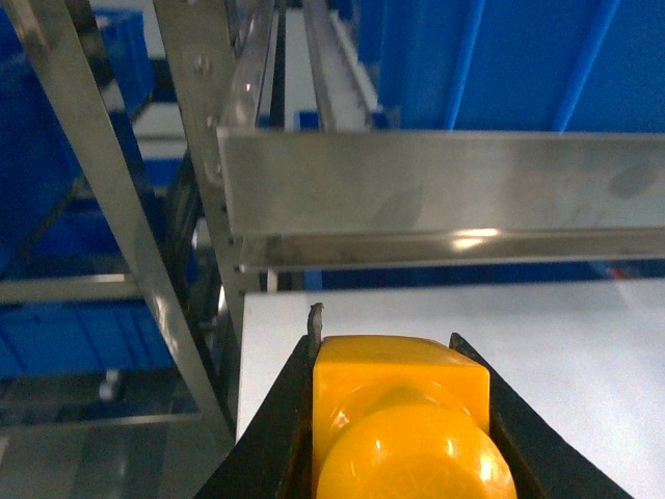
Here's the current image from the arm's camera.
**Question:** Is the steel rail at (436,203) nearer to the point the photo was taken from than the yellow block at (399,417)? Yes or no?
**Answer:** No

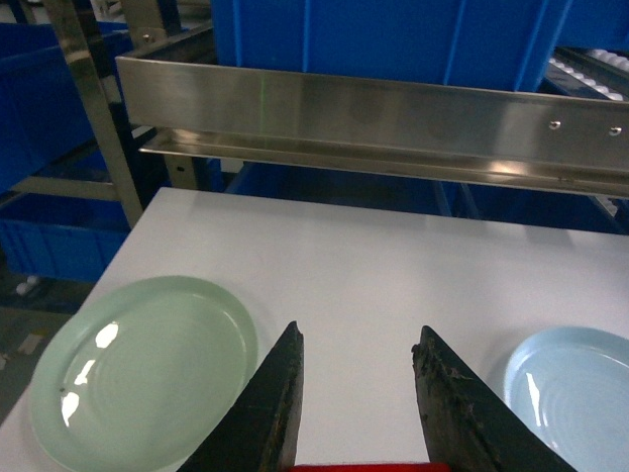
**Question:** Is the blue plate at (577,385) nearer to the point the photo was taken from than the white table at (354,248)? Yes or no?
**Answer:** Yes

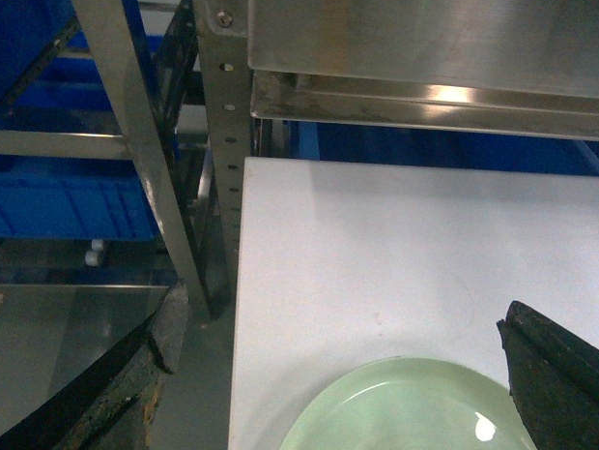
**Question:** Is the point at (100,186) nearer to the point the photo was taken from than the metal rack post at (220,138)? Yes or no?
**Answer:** No

